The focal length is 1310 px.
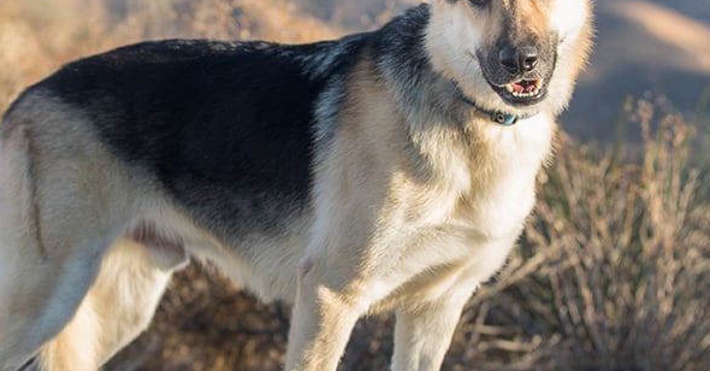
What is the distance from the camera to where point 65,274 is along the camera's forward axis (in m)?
4.74

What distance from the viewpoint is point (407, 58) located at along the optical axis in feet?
14.7

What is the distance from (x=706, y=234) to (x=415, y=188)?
3.22 metres

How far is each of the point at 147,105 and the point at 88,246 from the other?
56 cm

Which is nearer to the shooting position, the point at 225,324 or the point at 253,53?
the point at 253,53

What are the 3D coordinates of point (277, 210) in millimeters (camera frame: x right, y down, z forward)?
(-275, 87, 4618)

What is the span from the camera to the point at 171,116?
4.78 m

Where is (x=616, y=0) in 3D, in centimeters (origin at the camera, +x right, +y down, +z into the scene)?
(1159, -818, 5810)

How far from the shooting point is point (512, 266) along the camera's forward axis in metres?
6.58

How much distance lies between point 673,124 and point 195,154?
119 inches

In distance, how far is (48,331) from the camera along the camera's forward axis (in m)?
4.77

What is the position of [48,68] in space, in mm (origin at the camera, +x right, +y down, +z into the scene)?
(-1871, -717, 7964)

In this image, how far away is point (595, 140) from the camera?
26.4ft

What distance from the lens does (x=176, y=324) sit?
279 inches

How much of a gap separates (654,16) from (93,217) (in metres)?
50.0

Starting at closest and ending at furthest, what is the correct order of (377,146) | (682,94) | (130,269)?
(377,146) → (130,269) → (682,94)

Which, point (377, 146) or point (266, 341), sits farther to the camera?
point (266, 341)

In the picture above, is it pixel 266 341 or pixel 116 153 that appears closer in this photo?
pixel 116 153

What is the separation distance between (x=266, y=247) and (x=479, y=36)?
1097mm

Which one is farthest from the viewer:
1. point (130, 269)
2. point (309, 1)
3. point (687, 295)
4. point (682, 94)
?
point (682, 94)

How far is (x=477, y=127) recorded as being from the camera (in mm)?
4338

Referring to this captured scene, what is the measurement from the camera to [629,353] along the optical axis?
670 cm

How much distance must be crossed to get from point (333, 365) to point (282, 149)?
797 millimetres
